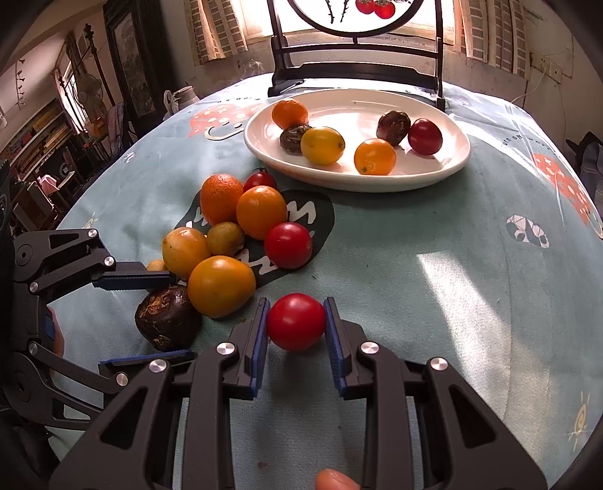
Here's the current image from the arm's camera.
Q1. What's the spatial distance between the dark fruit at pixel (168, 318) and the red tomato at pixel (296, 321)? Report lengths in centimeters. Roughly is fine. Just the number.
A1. 8

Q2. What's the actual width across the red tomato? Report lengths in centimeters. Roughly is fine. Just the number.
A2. 3

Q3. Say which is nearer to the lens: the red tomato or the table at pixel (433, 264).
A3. red tomato

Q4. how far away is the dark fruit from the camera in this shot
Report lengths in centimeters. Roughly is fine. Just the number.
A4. 12

